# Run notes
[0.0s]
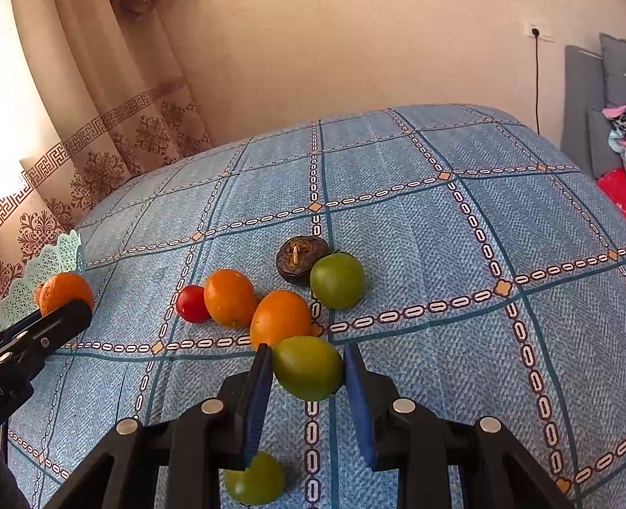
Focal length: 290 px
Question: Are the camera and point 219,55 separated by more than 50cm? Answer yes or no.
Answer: Yes

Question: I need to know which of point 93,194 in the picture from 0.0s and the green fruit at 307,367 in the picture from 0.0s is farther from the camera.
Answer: point 93,194 in the picture from 0.0s

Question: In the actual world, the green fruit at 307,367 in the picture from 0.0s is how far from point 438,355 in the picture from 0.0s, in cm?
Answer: 8.2

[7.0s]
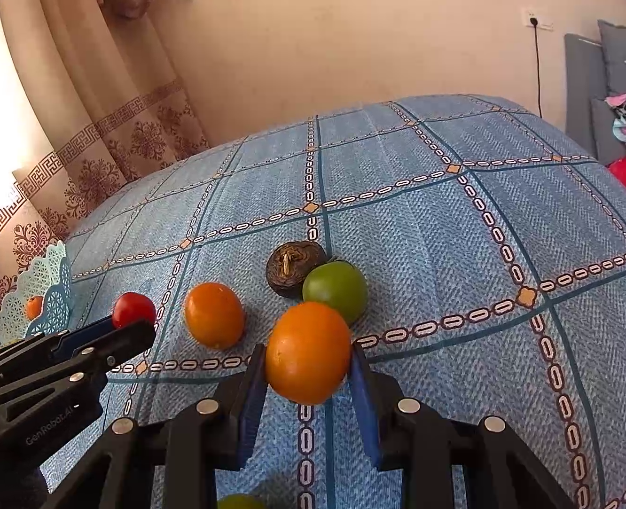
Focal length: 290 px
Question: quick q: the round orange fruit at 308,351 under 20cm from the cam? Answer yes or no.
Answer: Yes

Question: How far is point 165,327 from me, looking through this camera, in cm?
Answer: 19.5

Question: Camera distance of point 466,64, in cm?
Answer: 85.0

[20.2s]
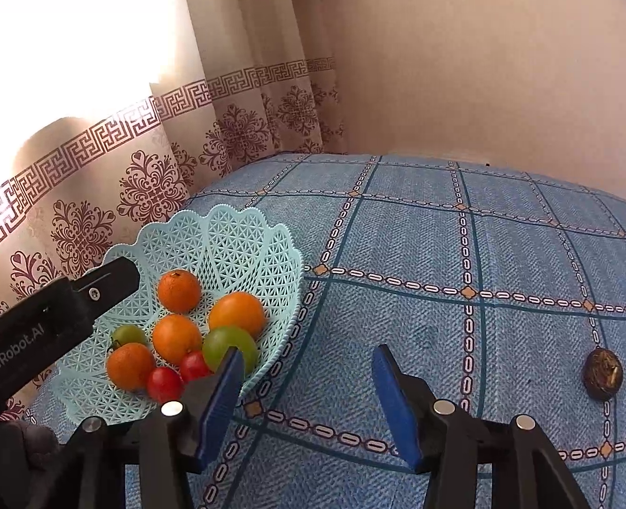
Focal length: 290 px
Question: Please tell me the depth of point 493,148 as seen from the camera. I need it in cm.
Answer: 90.2

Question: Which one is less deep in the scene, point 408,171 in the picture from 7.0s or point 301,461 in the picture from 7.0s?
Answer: point 301,461 in the picture from 7.0s

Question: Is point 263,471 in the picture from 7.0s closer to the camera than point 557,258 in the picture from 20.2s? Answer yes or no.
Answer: Yes

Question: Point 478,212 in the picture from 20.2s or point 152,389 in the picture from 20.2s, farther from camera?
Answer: point 478,212 in the picture from 20.2s

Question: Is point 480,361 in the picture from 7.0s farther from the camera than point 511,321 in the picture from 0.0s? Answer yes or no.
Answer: No

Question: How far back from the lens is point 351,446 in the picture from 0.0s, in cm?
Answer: 12.3

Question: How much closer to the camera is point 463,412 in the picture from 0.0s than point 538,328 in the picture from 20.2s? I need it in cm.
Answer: 5.3

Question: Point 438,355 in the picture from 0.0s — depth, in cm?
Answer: 14.4

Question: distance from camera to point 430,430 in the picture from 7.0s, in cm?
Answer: 6.4

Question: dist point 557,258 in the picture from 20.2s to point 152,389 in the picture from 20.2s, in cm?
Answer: 37.0

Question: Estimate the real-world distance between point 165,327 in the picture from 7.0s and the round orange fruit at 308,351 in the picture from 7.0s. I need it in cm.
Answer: 14.5

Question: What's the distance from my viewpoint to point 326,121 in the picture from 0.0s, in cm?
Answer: 46.7

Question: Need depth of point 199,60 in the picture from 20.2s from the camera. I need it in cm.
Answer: 40.2

